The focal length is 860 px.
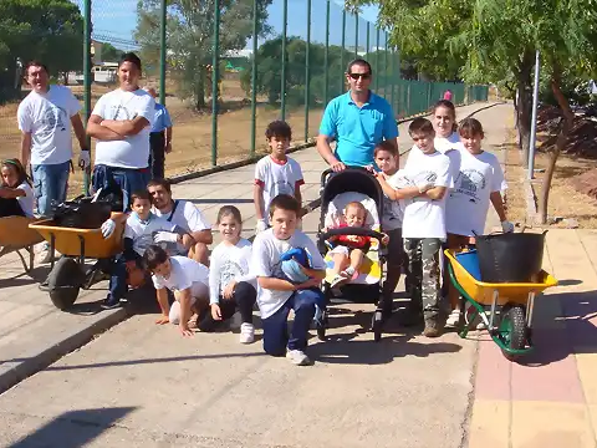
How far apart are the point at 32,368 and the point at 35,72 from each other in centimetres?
323

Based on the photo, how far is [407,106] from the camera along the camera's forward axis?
40.6 meters

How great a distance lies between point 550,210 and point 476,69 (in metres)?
2.94

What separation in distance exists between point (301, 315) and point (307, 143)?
57.8 feet

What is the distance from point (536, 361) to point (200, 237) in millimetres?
2603

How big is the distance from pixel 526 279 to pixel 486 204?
1.16 meters

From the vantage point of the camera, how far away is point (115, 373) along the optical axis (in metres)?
5.46

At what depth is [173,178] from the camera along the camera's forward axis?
560 inches

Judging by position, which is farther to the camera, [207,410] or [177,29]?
[177,29]

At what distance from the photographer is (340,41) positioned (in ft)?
84.5

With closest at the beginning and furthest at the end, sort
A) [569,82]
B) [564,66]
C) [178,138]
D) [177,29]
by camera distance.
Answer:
[564,66] → [177,29] → [178,138] → [569,82]

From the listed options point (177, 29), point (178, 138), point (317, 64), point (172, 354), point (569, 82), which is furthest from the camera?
point (569, 82)

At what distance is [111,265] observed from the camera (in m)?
6.72

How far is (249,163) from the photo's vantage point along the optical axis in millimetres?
17761

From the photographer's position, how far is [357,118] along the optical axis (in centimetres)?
699

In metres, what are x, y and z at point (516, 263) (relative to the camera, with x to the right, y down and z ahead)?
(1.42, 0.25, 5.61)

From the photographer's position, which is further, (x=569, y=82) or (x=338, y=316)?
(x=569, y=82)

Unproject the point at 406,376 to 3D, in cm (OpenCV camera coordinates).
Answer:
(68, 97, 549)

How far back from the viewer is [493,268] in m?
5.69

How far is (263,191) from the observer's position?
270 inches

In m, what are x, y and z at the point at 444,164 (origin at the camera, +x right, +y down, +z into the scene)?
(1.04, -0.42, 6.15)

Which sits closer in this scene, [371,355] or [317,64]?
[371,355]

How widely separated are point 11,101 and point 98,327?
13.3 ft
